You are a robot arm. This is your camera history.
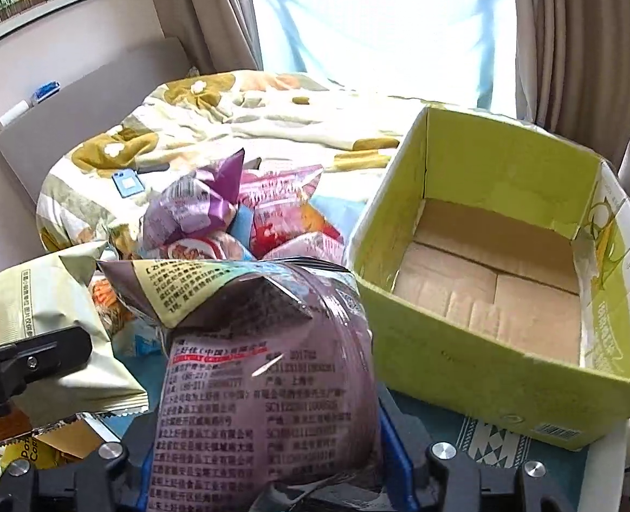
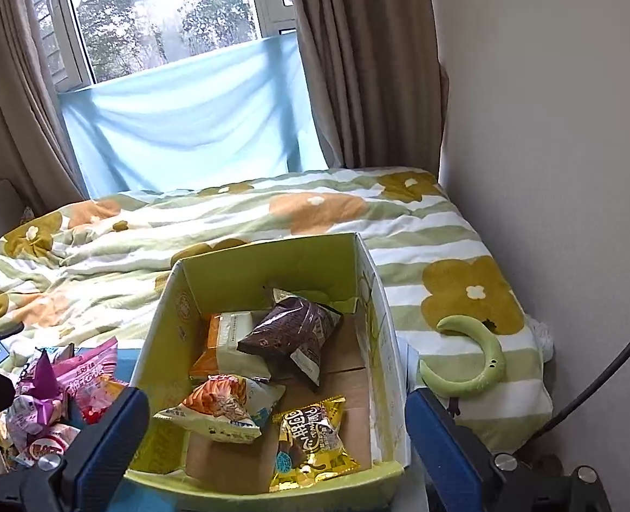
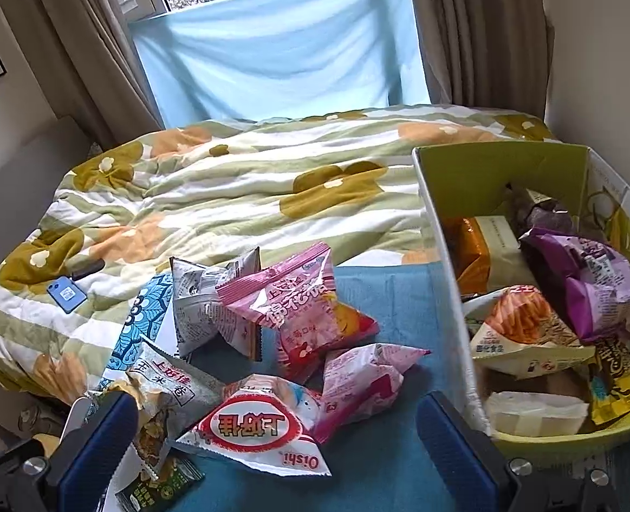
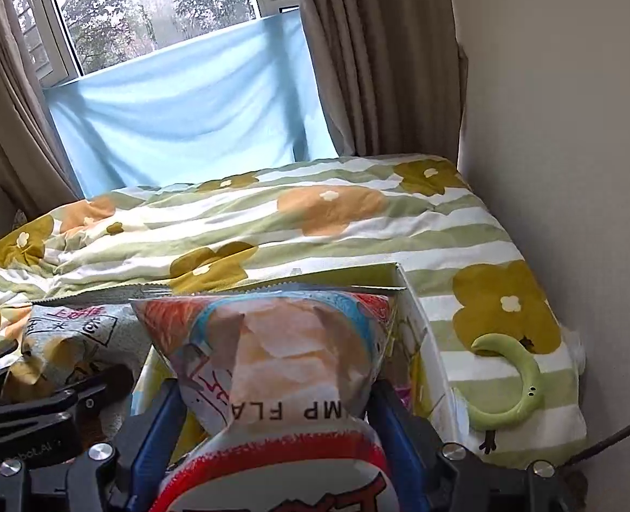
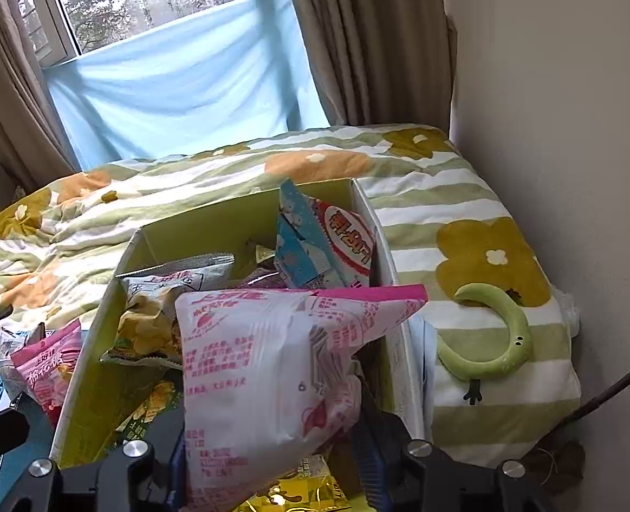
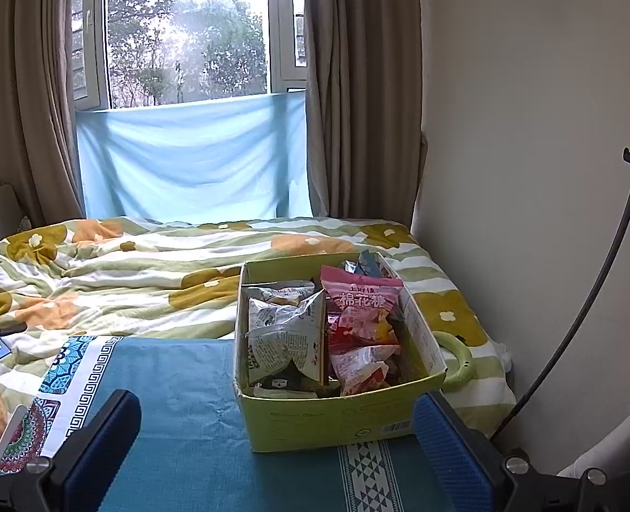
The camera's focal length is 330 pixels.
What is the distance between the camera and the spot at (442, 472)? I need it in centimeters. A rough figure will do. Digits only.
8
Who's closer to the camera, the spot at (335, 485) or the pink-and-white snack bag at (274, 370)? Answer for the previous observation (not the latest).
pink-and-white snack bag at (274, 370)
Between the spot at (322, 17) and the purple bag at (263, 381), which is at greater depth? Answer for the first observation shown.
spot at (322, 17)
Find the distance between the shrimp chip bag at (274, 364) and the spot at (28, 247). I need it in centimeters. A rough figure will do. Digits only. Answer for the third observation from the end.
137
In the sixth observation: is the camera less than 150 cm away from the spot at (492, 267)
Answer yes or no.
yes
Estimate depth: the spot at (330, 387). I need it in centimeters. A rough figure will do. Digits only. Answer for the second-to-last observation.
9
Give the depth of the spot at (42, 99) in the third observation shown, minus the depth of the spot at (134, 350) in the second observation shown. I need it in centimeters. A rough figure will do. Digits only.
61
